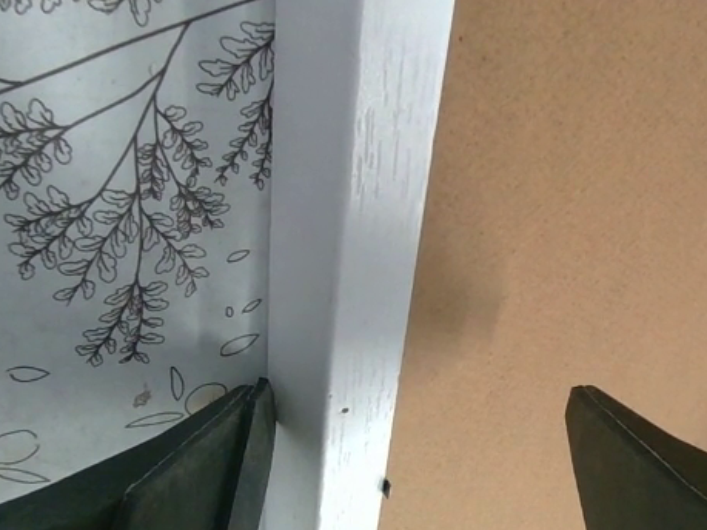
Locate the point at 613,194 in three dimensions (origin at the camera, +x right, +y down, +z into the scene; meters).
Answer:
(0.072, -0.019, 0.177)

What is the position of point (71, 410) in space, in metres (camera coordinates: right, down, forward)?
(-0.053, 0.028, 0.130)

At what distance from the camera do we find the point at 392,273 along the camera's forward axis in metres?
0.13

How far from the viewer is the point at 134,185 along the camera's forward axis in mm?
117

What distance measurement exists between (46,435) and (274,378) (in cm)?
4.5

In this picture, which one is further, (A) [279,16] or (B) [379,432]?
(B) [379,432]

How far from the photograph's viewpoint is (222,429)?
11.4cm

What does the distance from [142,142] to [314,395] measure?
58mm

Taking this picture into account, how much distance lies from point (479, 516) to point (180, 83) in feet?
0.58

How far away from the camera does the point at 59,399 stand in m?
0.13

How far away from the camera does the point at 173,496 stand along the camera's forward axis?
91 mm

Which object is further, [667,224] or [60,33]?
[667,224]

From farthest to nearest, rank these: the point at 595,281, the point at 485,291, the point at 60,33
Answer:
the point at 595,281 → the point at 485,291 → the point at 60,33

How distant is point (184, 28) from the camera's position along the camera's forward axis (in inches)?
4.35

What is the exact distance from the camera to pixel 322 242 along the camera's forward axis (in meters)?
0.12

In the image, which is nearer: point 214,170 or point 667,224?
point 214,170

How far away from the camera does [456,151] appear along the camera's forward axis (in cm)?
14.1

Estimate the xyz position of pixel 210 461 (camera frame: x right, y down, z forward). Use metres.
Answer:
(-0.022, 0.031, 0.106)

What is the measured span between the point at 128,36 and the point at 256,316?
6.0 cm

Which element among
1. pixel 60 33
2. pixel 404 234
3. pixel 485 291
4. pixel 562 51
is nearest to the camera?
pixel 60 33

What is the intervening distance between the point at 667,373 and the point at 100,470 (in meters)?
0.22

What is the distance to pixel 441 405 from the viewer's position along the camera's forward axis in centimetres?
18.1

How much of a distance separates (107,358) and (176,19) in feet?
0.20
